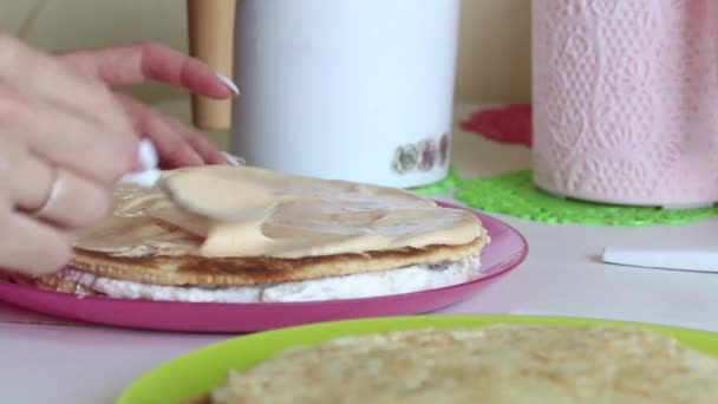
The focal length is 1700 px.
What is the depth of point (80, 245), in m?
0.76
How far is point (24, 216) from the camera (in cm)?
64.3
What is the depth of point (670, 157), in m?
0.97
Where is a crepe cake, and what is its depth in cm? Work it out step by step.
Pixel: (272, 241)
Edges: (20, 280), (488, 238)
Apparent size = sqrt((488 - 20)^2 + (280 - 238)^2) = 470 px
Real size: about 21.0 cm
Depth = focal length * real size / apparent size = 1700 * 21.0 / 470 = 76.0 cm
